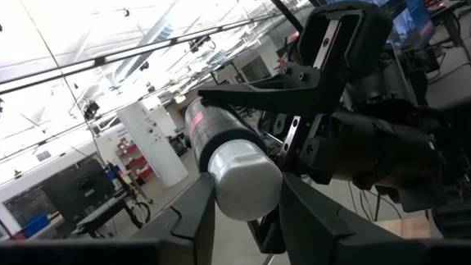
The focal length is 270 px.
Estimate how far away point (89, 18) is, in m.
3.128
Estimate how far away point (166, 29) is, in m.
3.741
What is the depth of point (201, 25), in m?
4.500
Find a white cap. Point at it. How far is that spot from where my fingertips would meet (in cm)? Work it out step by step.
Where the fingertips would meet: pixel (247, 183), depth ≈ 11.0 cm
White cap: pixel (247, 175), depth ≈ 9.7 cm
Forward = object depth − fingertip depth = 9.7 − 11.0 = -1.3 cm
Right of the fingertips ≈ -0.1 cm
Down from the fingertips ≈ -0.5 cm
Straight-line distance = √(forward² + right² + down²) = √((-1.3)² + (-0.1)² + (-0.5)²) = 1.4 cm
